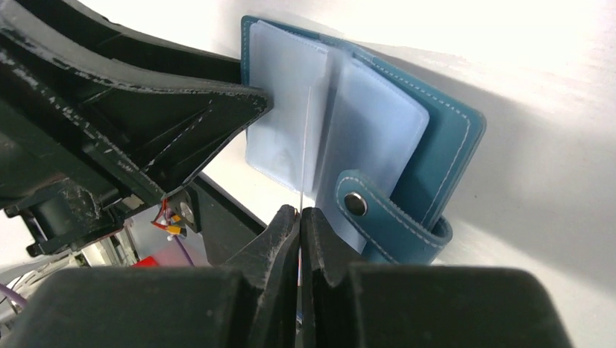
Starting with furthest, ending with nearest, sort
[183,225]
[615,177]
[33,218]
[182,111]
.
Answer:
[183,225] → [33,218] → [182,111] → [615,177]

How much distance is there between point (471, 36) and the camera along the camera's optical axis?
0.117 meters

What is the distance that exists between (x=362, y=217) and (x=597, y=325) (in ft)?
0.344

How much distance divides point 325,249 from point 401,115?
6.2 cm

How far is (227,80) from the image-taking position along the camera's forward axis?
20.7 centimetres

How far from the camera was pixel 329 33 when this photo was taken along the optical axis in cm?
16.0

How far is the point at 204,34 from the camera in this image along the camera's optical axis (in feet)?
0.776

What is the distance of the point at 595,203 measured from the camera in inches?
4.38

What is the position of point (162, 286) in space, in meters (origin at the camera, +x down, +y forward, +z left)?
(0.011, 0.032, 0.015)

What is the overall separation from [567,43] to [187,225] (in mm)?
417

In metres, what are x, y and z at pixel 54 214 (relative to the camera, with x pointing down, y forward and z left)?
(0.043, 0.334, 0.268)

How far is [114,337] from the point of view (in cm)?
2.9

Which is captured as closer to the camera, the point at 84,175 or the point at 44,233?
the point at 84,175

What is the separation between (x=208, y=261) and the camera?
45.0 centimetres

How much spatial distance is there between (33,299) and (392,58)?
0.143 metres

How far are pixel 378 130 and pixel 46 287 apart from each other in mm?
123

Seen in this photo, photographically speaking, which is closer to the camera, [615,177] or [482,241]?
[615,177]

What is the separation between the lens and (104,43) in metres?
0.163

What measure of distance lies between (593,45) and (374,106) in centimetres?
7.1

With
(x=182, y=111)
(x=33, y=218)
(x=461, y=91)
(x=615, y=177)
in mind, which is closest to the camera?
(x=615, y=177)

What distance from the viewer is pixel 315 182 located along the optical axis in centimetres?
18.9

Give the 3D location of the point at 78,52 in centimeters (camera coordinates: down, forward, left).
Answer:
(-4.7, 12.2, 8.8)

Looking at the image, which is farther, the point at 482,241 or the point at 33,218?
the point at 33,218
